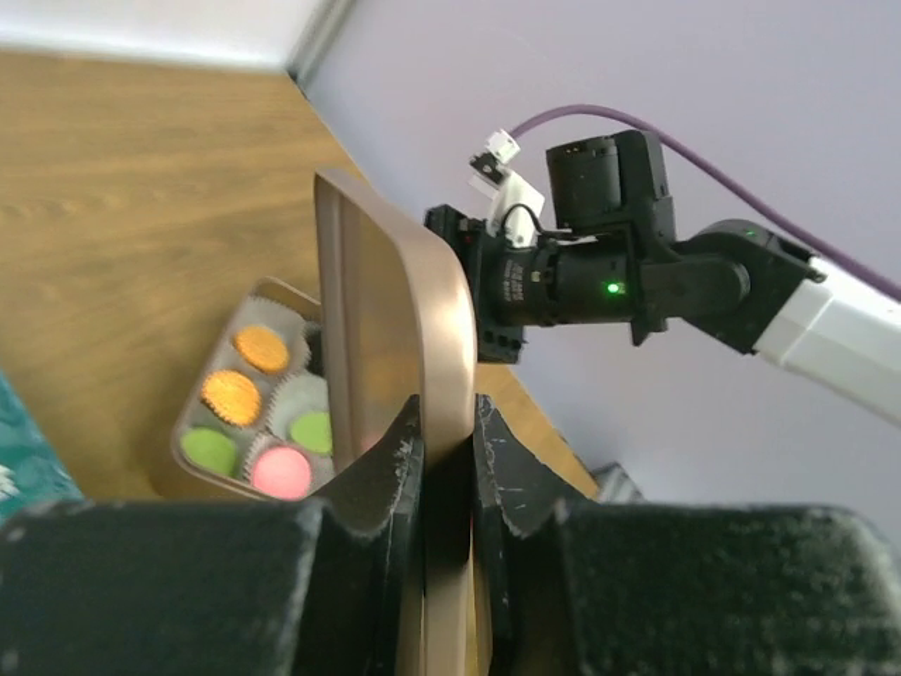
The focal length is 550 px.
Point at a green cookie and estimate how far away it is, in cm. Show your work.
Position in the image: (311, 430)
Edge pixels: (310, 413), (310, 451)
Span in pixels = 451 - 413 = 38 px
True span ≈ 3.3 cm
Depth = focal length · true span / span in pixels = 550 · 3.3 / 38 = 47.8 cm
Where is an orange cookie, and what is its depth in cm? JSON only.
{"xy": [230, 393], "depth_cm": 42.7}
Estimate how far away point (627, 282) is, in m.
0.341
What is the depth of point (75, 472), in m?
0.350
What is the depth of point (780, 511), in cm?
3.4
